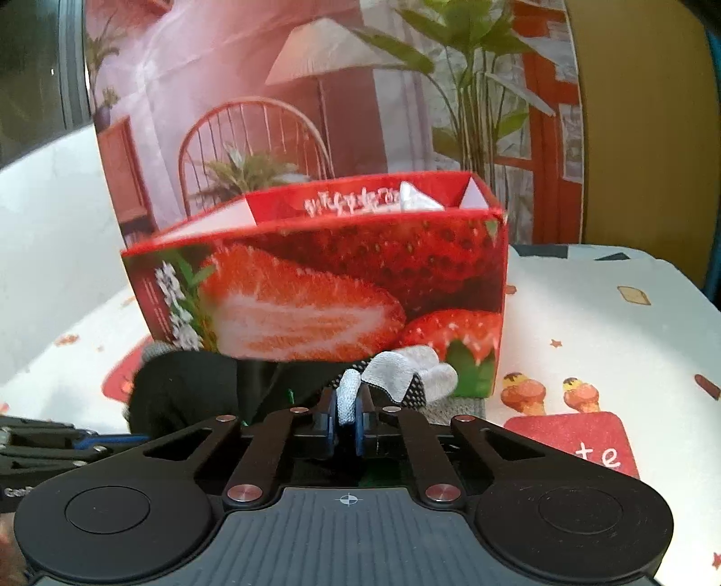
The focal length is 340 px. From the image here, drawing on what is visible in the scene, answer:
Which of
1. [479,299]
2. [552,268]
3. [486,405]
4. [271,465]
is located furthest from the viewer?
[552,268]

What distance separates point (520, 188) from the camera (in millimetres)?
591

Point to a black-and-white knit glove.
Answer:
(406, 373)

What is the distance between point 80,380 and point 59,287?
38.62 inches

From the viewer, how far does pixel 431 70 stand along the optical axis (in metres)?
0.520

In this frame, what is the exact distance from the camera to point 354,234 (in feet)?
0.664

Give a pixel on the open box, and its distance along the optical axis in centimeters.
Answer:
(316,288), 22.9 centimeters

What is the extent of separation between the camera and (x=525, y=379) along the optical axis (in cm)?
25.6

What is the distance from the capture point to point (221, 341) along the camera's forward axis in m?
0.283

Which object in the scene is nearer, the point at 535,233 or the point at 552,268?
the point at 552,268

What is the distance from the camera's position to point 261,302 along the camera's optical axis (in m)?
0.248

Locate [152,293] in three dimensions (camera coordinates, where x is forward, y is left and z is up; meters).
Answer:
(0.283, 0.186, 0.019)

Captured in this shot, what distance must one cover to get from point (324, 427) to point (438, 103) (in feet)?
2.197

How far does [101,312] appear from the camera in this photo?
54.4 centimetres

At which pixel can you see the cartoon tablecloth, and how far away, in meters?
(586,342), 0.276 meters

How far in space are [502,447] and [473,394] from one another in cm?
16.9

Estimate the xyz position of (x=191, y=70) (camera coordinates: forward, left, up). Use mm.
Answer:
(620, 398, 619)

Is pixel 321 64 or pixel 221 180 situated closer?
pixel 321 64

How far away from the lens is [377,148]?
0.642m

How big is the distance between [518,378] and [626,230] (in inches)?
22.04
